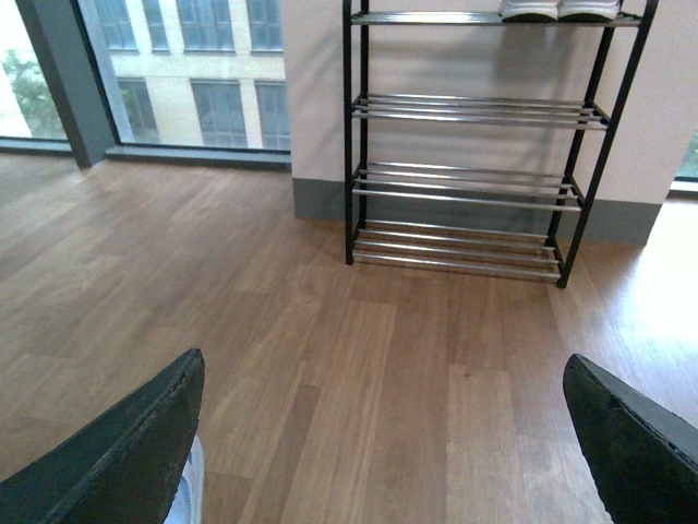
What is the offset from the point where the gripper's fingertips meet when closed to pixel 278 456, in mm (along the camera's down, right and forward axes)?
(255, -111, 532)

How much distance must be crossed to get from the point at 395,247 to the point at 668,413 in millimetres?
1039

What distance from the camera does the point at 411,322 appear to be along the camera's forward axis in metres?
0.87

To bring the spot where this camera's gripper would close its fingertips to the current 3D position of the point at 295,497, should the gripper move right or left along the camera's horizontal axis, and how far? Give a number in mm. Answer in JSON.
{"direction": "left", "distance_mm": 81}

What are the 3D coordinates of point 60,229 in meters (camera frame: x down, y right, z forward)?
(-0.106, -0.825, 1.229)

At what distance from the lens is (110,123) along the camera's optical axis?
174.9 cm

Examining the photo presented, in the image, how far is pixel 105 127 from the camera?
1.74 meters

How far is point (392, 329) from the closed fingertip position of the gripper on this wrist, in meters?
0.76

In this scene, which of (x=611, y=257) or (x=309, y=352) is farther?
(x=611, y=257)

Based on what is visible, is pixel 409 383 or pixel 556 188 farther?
pixel 556 188

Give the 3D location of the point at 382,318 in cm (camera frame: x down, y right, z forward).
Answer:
(10.4, 6.7, 88.2)

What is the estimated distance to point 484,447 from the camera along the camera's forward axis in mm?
637

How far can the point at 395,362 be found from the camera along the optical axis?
778 mm

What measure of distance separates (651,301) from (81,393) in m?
1.12

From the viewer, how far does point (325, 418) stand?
0.69 meters

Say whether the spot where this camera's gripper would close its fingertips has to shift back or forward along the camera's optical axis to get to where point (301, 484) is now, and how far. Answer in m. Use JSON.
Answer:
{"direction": "forward", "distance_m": 0.497}

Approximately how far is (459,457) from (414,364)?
0.19 m

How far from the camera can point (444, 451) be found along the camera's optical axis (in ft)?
2.08

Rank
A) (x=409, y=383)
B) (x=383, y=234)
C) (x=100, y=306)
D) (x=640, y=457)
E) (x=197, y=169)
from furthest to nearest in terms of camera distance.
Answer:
1. (x=197, y=169)
2. (x=383, y=234)
3. (x=100, y=306)
4. (x=409, y=383)
5. (x=640, y=457)

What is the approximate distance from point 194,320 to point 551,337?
2.308 feet

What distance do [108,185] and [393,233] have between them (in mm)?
1042

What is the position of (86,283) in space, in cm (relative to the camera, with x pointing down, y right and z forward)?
(3.8, -61.2, 100.4)

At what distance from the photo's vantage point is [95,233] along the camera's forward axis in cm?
121.4

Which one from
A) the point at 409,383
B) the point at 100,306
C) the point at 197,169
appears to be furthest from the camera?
the point at 197,169

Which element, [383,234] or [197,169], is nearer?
[383,234]

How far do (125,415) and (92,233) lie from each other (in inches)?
52.59

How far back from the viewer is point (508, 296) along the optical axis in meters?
0.93
